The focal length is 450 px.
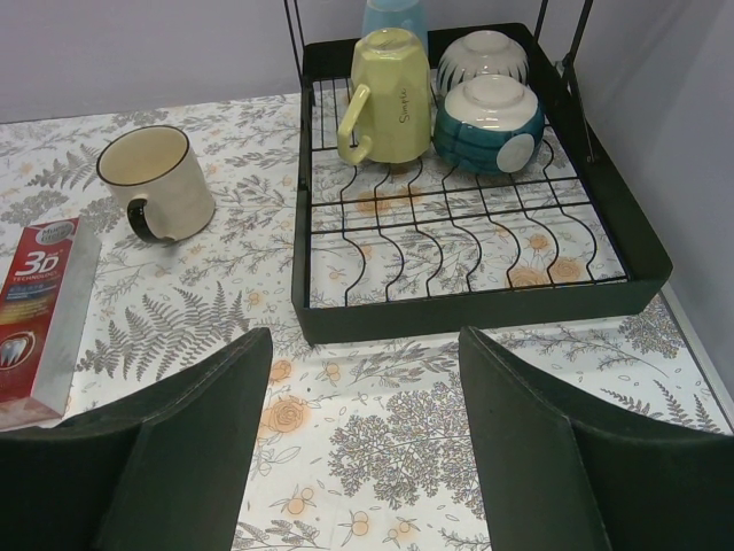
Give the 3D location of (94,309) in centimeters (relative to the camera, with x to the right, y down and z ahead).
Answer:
(-26.3, 2.8, 43.1)

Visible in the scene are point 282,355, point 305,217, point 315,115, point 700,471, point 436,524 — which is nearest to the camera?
point 700,471

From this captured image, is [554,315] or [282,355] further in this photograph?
[282,355]

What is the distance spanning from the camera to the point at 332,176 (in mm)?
507

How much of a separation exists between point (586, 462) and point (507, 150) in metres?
0.420

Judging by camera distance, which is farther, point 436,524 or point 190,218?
point 190,218

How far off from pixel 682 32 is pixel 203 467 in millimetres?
517

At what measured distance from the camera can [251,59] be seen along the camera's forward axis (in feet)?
1.973

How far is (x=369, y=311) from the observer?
1.076 ft

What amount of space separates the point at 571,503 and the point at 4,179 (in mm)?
712

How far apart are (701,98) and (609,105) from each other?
14.9cm

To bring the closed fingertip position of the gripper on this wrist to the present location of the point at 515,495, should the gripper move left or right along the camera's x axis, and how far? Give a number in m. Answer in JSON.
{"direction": "right", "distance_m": 0.032}

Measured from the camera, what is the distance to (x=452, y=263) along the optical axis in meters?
0.427

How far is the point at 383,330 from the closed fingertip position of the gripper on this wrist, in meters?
0.208

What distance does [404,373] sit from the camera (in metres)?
0.370

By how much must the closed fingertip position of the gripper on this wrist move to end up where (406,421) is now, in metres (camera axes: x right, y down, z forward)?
(0.032, 0.089, 0.197)

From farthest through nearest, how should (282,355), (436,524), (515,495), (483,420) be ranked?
1. (282,355)
2. (436,524)
3. (483,420)
4. (515,495)

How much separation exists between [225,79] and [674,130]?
54.6 centimetres

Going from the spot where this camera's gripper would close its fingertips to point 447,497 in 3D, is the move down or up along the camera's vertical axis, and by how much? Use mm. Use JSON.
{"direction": "down", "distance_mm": 132}

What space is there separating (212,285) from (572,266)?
0.340 metres

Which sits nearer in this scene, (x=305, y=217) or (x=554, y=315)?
(x=554, y=315)

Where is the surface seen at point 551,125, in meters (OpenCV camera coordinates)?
(0.210, -0.177, 0.511)

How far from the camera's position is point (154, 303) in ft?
1.410

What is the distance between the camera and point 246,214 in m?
0.494

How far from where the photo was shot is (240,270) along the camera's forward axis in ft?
1.465

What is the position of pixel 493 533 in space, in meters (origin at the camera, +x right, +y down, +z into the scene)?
(0.031, 0.061, 0.108)

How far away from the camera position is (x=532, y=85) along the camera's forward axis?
543mm
